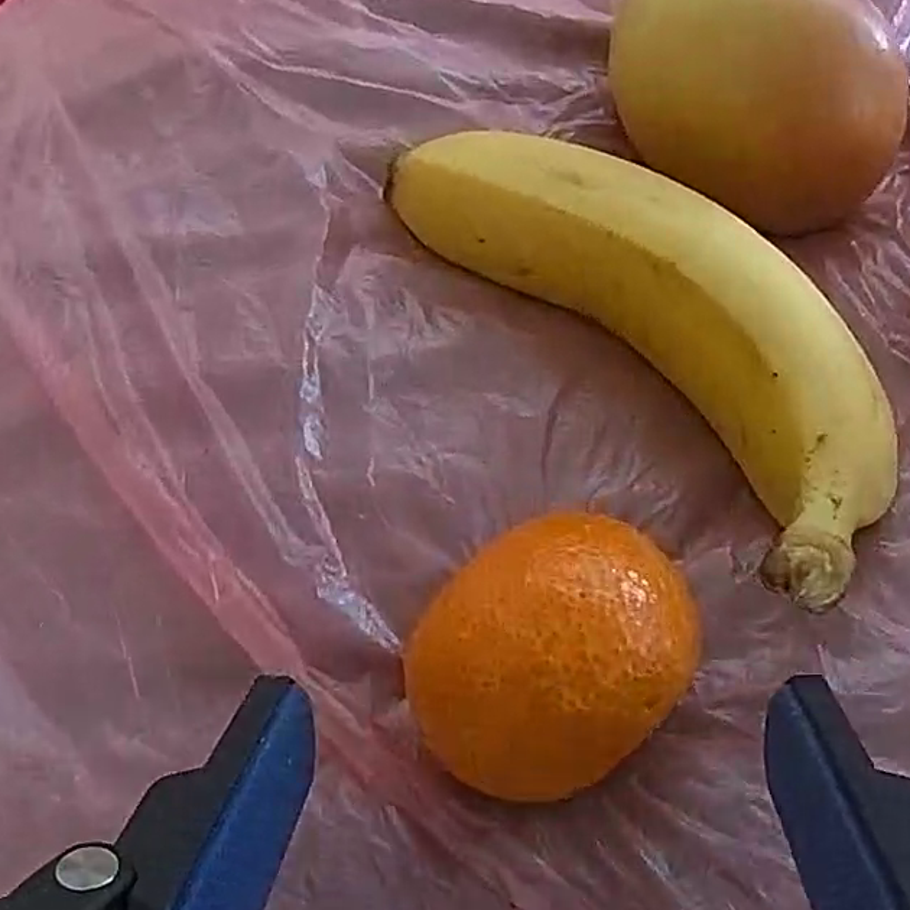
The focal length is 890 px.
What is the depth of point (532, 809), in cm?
13.0
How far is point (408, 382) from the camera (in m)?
0.160
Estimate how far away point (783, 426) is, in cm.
14.8
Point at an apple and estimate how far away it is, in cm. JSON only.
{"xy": [757, 97], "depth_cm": 17.2}
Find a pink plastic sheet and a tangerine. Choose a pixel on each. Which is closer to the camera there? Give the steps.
Pink plastic sheet: pixel (23, 429), depth ≈ 14.5 cm
Tangerine: pixel (555, 653), depth ≈ 11.6 cm
Comparison: 11.6 < 14.5
Closer: tangerine
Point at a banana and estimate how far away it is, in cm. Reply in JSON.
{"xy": [670, 299], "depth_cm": 16.0}
